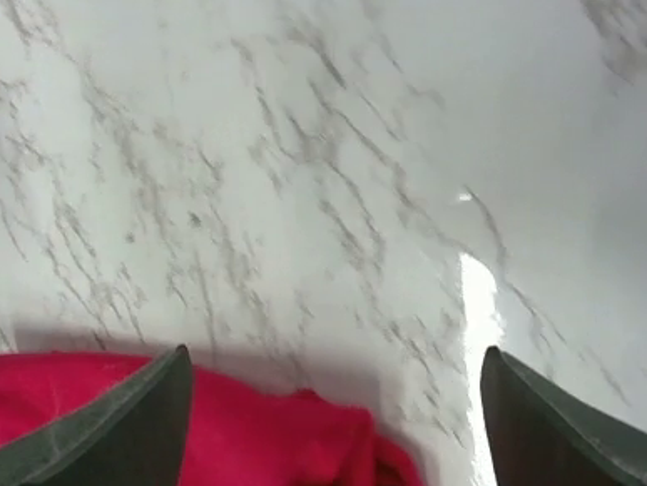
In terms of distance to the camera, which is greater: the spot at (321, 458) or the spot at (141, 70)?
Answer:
the spot at (141, 70)
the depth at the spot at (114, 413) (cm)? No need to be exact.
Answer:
10 cm
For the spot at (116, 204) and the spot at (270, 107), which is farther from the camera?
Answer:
the spot at (116, 204)
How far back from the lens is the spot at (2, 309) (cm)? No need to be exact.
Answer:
33 cm
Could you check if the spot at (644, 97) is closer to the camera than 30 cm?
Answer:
yes
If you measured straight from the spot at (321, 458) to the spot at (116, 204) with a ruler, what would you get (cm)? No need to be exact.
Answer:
13 cm
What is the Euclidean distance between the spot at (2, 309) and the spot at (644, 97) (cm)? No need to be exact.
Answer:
30 cm
